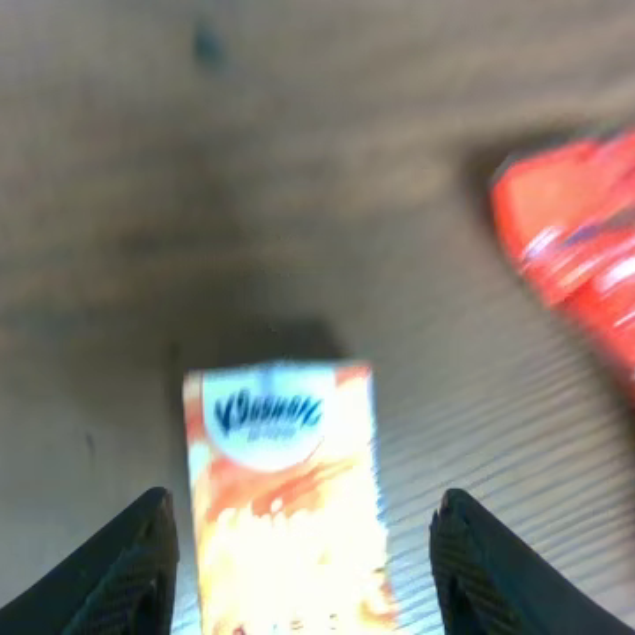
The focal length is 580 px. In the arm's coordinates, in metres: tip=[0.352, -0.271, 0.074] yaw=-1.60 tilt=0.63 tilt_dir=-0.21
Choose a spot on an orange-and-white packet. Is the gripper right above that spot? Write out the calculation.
Orange-and-white packet: at (290, 530)
Where the gripper would land: (270, 482)
Error right in the picture: about 0.005 m
Error up in the picture: about -0.012 m
Picture right, in the arm's axes = (cos(yaw), sin(yaw)) = (cos(-1.60), sin(-1.60)) = (-0.029, -1.000)
Picture up, in the arm's axes = (-sin(yaw), cos(yaw)) = (1.000, -0.029)
Move = error right * picture right + error up * picture up = 0.005 * (-0.029, -1.000) + (-0.012) * (1.000, -0.029) = (-0.012, -0.005) m
Target = tip + move = (0.352, -0.271) + (-0.012, -0.005) = (0.340, -0.276) m
Length of the move = sqrt((-0.012)^2 + (-0.005)^2) = 0.013 m
Lined up (within 0.02 m)? 0.013 < 0.02, so yes
